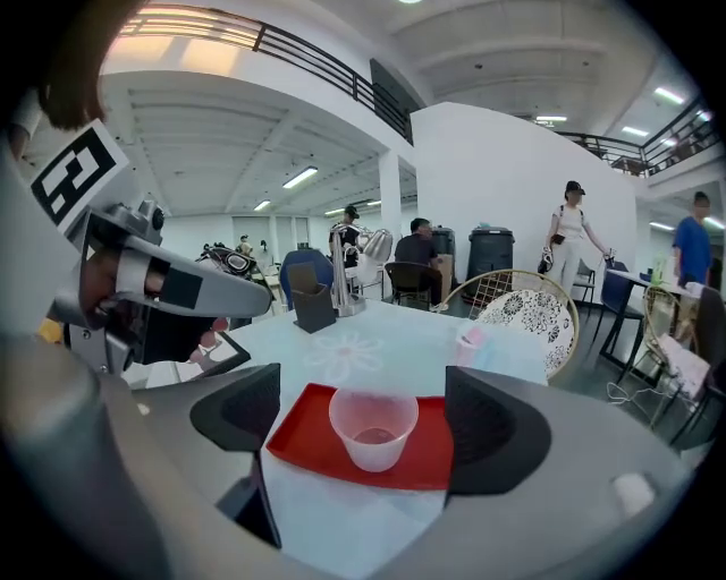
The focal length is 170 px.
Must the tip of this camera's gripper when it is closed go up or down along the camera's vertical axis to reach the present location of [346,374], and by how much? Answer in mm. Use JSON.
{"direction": "down", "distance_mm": 84}

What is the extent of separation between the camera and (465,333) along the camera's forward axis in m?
0.256

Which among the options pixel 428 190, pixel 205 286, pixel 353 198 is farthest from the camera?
pixel 353 198

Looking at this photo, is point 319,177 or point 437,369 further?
point 319,177

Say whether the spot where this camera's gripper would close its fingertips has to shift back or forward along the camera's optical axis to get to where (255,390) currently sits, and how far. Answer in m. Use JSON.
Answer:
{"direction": "back", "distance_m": 0.049}

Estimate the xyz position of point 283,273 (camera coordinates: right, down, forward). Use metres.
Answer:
(-0.545, -0.085, 1.136)

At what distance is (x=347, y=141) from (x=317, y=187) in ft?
6.419

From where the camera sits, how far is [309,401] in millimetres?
190

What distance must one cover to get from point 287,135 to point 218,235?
13.885ft

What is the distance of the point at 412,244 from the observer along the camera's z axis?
1625 mm

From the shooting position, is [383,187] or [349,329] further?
[383,187]

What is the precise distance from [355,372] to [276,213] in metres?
5.688

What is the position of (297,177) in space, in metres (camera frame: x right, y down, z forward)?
(-1.211, -2.077, 2.855)

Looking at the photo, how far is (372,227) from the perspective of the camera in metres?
5.167

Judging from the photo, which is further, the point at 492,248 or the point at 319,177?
the point at 319,177

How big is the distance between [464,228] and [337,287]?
8.717ft

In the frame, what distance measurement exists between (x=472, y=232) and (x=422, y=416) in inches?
94.96

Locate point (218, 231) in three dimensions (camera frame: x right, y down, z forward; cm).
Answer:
(-446.6, -169.5, 433.1)

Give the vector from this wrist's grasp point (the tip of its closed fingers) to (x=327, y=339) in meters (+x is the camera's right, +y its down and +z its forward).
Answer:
(-0.065, 0.061, 0.246)

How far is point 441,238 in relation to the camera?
2.176 m

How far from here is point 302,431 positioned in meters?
0.148

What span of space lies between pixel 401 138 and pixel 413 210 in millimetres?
2333

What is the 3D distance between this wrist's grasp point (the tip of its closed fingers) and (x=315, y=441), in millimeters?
118

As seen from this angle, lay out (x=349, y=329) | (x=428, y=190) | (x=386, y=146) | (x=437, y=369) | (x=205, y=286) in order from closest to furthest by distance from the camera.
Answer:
(x=205, y=286) < (x=437, y=369) < (x=349, y=329) < (x=386, y=146) < (x=428, y=190)

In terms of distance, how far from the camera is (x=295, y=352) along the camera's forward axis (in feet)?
1.006

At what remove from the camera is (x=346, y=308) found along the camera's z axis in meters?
0.466

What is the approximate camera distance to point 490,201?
6.626 ft
